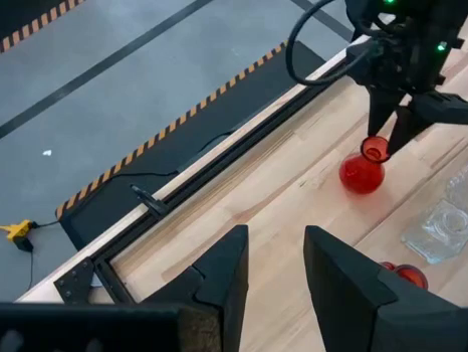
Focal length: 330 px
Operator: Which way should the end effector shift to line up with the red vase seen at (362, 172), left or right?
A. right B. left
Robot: A
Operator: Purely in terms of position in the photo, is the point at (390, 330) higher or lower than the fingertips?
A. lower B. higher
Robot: A
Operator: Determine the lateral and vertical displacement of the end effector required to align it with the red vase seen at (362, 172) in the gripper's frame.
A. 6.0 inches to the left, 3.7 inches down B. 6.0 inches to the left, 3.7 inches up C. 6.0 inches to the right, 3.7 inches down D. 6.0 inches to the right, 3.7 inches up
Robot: C
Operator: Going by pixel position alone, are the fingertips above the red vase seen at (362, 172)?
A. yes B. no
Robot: B
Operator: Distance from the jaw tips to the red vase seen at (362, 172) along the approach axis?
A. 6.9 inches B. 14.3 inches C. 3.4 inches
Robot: B
